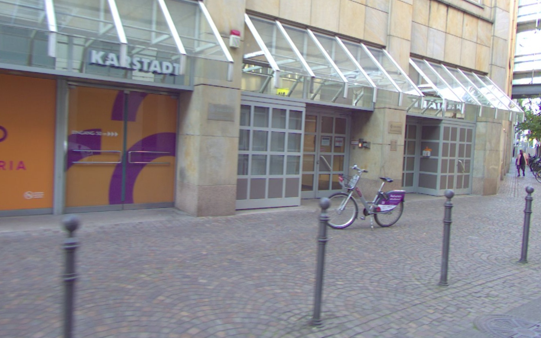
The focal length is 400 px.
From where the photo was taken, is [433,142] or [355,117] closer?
[355,117]

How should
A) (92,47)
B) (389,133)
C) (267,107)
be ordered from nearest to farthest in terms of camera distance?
(92,47), (267,107), (389,133)

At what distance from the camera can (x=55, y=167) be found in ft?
21.6

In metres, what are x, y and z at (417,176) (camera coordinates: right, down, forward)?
(4.73, 0.22, 13.17)

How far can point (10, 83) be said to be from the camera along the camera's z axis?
241 inches

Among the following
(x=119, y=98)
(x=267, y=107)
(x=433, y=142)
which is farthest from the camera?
(x=433, y=142)

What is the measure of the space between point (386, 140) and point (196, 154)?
216 inches

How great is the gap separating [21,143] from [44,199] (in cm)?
98

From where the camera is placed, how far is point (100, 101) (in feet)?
23.1

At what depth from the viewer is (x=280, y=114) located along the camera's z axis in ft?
29.1

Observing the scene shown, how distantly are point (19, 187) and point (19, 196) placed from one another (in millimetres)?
145

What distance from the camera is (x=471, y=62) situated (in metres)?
12.9

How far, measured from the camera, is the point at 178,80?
7.14 m

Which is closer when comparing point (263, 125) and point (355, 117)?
point (263, 125)

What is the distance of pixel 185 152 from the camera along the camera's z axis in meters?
7.50

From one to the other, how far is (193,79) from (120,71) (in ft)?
4.33

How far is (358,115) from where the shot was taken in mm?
10913

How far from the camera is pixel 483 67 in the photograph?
13.3 m

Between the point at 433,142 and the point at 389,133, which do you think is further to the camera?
the point at 433,142

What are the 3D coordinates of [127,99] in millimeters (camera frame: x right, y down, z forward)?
(-2728, -1281, 7318)

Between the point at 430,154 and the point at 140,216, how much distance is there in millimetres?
9344

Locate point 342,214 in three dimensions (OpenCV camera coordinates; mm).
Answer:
(1305, 783, 7391)

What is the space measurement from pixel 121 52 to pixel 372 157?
711 cm
